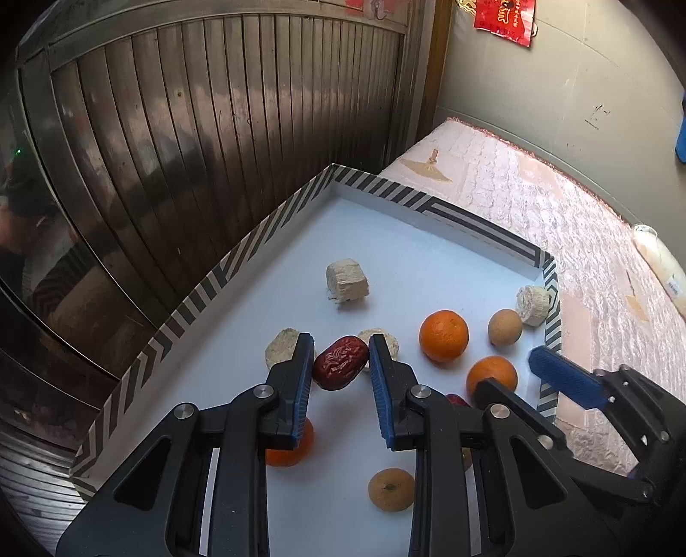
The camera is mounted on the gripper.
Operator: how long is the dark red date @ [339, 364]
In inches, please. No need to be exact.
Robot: 1
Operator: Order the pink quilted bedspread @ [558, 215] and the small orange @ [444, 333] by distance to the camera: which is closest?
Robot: small orange
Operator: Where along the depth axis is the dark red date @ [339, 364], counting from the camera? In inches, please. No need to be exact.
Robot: 4
